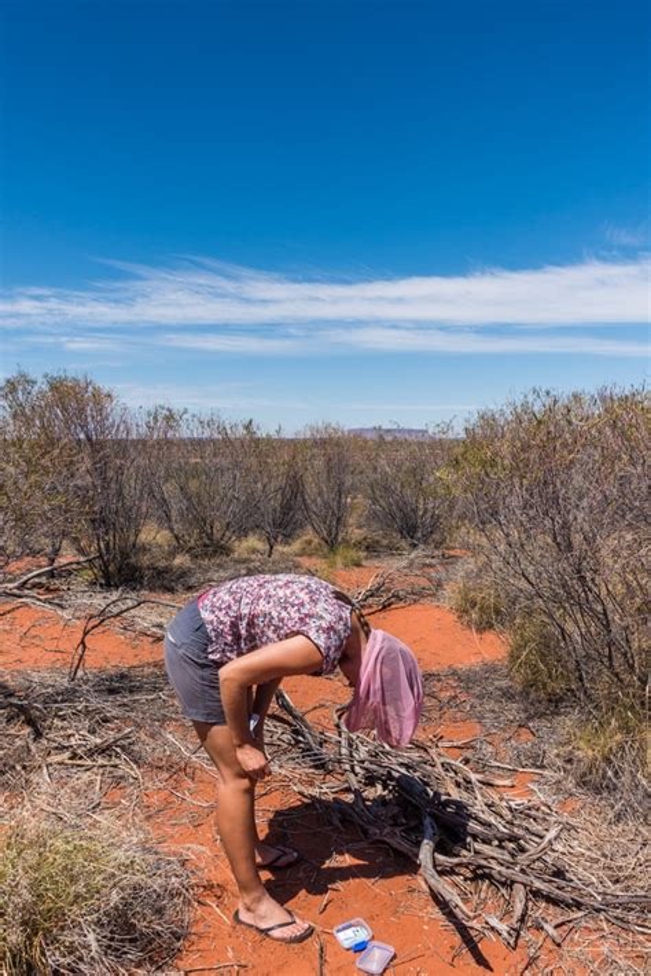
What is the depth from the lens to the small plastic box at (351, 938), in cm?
252.7
